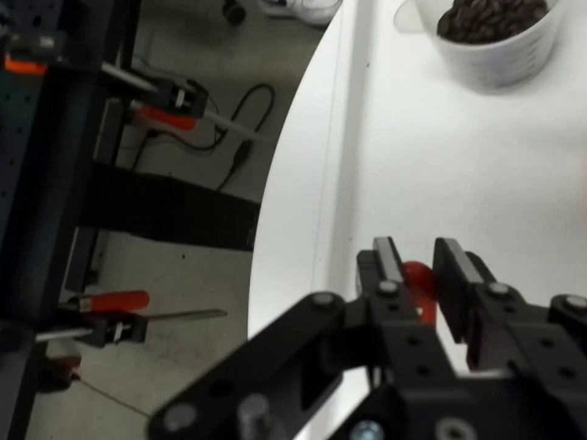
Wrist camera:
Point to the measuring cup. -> (493,64)
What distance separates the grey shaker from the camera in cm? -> no grey shaker in view
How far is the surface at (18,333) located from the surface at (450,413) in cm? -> 32.1 cm
